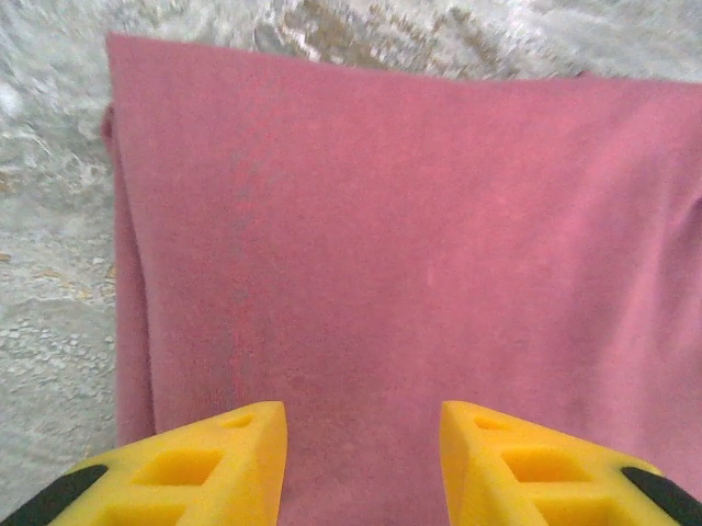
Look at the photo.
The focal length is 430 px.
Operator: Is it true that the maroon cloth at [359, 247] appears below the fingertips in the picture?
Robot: No
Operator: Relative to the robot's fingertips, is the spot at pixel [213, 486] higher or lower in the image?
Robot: Lower
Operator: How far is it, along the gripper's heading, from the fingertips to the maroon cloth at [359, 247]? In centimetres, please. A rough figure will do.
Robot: About 6 centimetres
